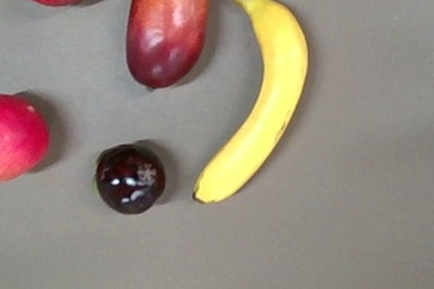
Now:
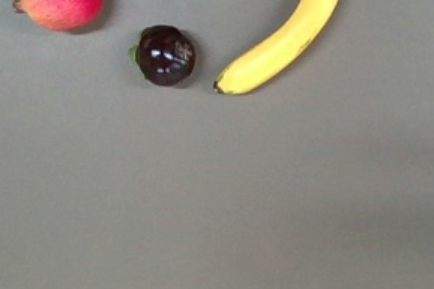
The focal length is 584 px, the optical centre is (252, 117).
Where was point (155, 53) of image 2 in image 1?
[115, 182]
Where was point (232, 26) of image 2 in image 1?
[198, 122]
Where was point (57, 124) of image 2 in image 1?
[41, 272]
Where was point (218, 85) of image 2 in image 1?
[197, 195]
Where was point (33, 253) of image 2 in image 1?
out of view
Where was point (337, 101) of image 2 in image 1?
[339, 177]
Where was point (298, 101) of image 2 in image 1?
[294, 188]
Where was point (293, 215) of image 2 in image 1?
out of view
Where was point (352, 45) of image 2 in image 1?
[340, 110]
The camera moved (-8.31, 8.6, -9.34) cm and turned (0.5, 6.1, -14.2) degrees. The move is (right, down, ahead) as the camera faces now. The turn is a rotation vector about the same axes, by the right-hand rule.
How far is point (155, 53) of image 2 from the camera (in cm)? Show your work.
In image 1: (115, 182)
Lens distortion: small
Corrected for the turn = (115, 182) rotated by (-0.5, -6.1, 14.2) degrees = (35, 145)
Disparity in x = 35 - 155 = -120 px
Pixels from centre = 35 - 252 = -217 px
Depth = (focal length · move right - pixels from centre · move ahead) / disparity = (584 · (-8.31) - (-217) · (-9.34)) / (-120) = (-4853.04 - 2026.78) / (-120) = -6879.82 / (-120) = 57.3 cm
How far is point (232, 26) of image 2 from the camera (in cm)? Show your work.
In image 1: (198, 122)
Lens distortion: small
Corrected for the turn = (198, 122) rotated by (-0.5, -6.1, 14.2) degrees = (135, 106)
Disparity in x = 135 - 232 = -97 px
Pixels from centre = 135 - 252 = -117 px
Depth = (focal length · move right - pixels from centre · move ahead) / disparity = (584 · (-8.31) - (-117) · (-9.34)) / (-97) = (-4853.04 - 1092.78) / (-97) = -5945.82 / (-97) = 61.3 cm
